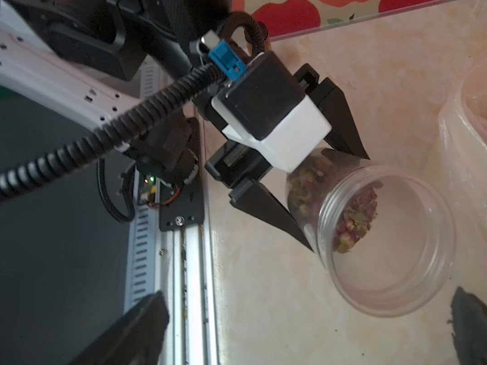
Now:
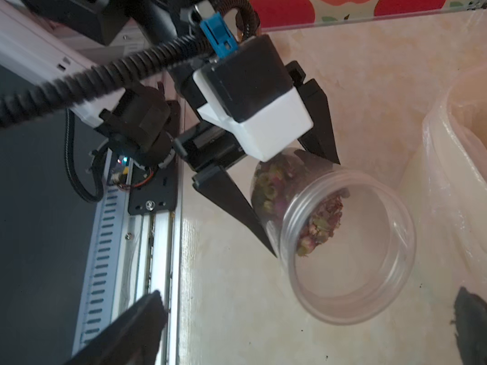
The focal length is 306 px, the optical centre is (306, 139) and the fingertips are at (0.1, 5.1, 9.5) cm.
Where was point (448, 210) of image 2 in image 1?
[471, 201]
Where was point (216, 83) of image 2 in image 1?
[232, 107]
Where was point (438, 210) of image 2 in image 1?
[462, 202]
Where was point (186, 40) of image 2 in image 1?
[199, 72]
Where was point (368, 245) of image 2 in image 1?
[406, 234]
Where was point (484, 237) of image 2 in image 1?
out of view
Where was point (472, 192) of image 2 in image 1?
out of view
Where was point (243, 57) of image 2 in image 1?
[252, 78]
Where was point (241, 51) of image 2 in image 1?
[250, 72]
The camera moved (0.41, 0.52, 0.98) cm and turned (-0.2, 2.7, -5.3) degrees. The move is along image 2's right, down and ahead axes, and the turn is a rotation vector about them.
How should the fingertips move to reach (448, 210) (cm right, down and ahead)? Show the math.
Match in image 1: (471, 201)
Lens distortion: small
Without the rotation = (471, 201) rotated by (0.2, -2.7, 5.3) degrees = (447, 212)
Parallax in y = 212 − 210 = 2 px, too small to triangulate
Estimated depth ≈ 26.4 cm
Right of the camera ≈ 12.2 cm
Down from the camera ≈ 5.8 cm
From the fingertips = (right, down, depth) − fingertips = (12.2, 5.8, 26.4) − (0.1, 5.1, 9.5) = (12.1, 0.7, 16.9) cm
If I closed now, would that point be between the fingertips? no
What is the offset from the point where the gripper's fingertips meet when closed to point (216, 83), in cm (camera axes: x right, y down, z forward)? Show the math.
Match in image 1: (232, 107)
Lens distortion: small
Without the rotation = (232, 107) rotated by (0.2, -2.7, 5.3) degrees = (220, 98)
Parallax in y = 98 − 83 = 15 px
Pixels from centre = 98 − 139 = -41 px
Depth = (focal length × move down − pixels from centre × move ahead) / parallax = (306 × 0.52 − (-41) × 0.98) / 15 = (159.12 − (-40.18)) / 15 = 199.3 / 15 = 13.3 cm
Right of the camera = (x − centre x) × depth / focal length = (216 − 306) × 13.3 / 306 = -3.9 cm
Down from the camera = (y − centre y) × depth / focal length = (83 − 139) × 13.3 / 306 = -2.4 cm
From the fingertips = (right, down, depth) − fingertips = (-3.9, -2.4, 13.3) − (0.1, 5.1, 9.5) = (-4.0, -7.5, 3.8) cm
If I closed now, would that point be between the fingertips? no
